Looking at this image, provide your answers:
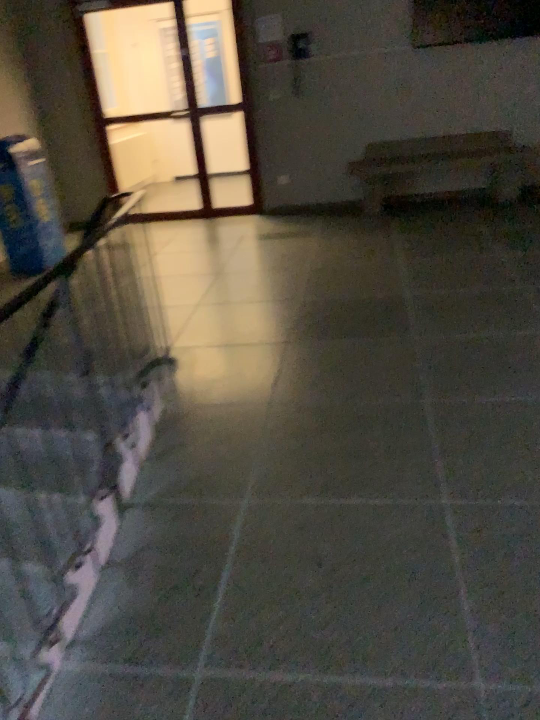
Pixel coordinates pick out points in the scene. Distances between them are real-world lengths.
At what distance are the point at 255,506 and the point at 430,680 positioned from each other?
0.83 metres

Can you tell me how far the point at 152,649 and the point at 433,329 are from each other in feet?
7.46

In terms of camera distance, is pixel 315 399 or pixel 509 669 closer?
pixel 509 669

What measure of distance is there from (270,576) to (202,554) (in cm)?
25

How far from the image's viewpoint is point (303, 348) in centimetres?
325

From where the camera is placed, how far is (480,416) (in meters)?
2.49

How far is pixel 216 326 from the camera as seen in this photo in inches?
145

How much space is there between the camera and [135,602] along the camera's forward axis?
1.78 m

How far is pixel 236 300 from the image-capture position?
4.06 meters

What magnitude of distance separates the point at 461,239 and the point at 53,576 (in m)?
3.77

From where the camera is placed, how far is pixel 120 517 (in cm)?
215

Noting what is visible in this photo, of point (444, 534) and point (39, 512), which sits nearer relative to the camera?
point (444, 534)

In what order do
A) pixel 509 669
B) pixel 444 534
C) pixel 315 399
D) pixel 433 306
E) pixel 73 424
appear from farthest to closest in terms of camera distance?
1. pixel 433 306
2. pixel 73 424
3. pixel 315 399
4. pixel 444 534
5. pixel 509 669

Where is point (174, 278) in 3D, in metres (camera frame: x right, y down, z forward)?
(-0.73, -0.57, 4.67)

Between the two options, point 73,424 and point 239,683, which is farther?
point 73,424

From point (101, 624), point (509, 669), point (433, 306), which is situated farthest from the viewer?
point (433, 306)

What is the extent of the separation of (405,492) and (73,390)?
197cm

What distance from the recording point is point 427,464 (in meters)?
2.23

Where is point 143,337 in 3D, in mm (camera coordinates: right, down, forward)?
(-653, -76, 3145)

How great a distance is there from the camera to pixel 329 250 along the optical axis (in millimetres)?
4949

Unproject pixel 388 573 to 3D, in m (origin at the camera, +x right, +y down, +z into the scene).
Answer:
(0.35, 0.65, 1.77)

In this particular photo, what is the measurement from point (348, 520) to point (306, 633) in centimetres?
46

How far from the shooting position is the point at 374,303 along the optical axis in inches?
147
